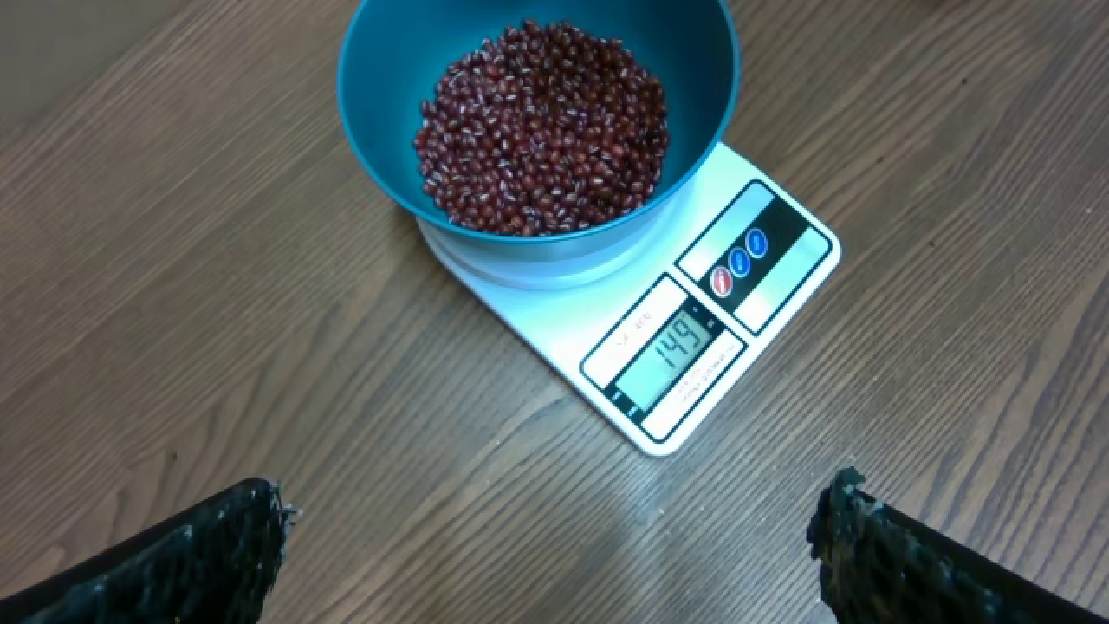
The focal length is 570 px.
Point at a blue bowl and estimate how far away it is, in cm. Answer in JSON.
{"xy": [409, 35], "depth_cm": 27.3}
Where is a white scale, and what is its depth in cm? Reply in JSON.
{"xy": [652, 331], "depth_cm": 28.0}
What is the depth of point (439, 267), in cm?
31.8
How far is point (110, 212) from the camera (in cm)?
34.3
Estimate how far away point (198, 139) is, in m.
0.355
